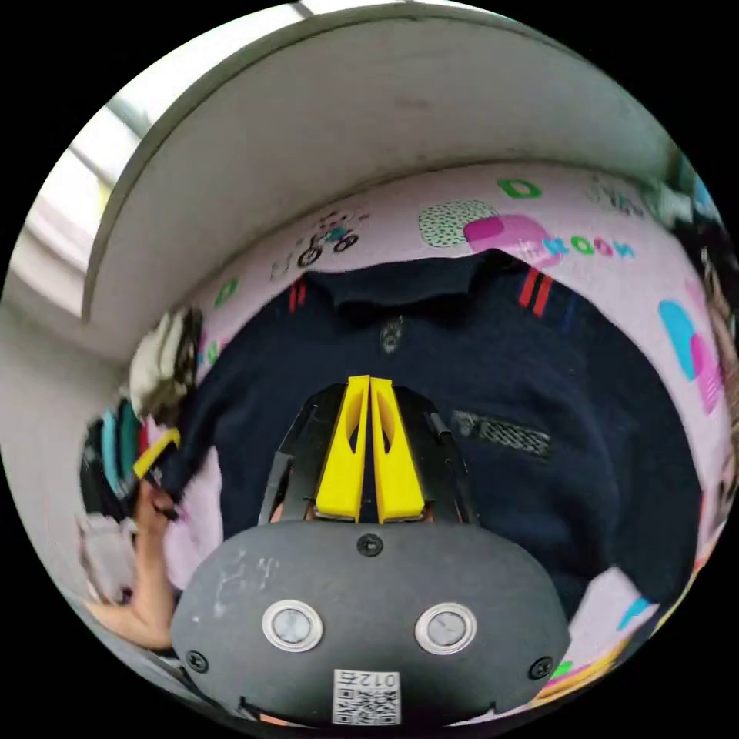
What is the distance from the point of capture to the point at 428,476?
68mm

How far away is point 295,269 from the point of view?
39.7 cm

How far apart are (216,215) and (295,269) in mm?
414

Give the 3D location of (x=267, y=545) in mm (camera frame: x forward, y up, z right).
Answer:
(41, -42, -26)

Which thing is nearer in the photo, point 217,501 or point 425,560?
point 425,560

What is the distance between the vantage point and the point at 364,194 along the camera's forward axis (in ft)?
1.41

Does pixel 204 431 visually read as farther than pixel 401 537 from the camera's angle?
Yes

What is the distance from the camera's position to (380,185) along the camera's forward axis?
0.42m

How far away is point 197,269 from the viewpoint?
0.56 m

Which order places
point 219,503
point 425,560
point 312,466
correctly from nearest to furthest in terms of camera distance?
point 425,560 < point 312,466 < point 219,503

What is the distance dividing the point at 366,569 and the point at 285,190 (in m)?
0.71

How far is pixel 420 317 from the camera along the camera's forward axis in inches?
8.45

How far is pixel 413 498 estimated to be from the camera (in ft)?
0.20

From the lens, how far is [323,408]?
9.3cm

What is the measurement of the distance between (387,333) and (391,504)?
186 millimetres

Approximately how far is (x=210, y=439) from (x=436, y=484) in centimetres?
35.9

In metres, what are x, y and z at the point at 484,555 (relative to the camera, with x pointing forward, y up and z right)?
(0.039, -0.045, 0.029)

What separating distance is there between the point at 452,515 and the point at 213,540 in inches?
14.75

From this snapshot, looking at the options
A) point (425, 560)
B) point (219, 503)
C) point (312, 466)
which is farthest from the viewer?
point (219, 503)

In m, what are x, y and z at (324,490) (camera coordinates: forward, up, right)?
(0.062, -0.036, -0.015)

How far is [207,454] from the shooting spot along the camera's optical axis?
27.9cm

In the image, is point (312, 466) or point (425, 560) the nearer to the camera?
point (425, 560)

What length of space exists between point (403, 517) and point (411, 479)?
13mm
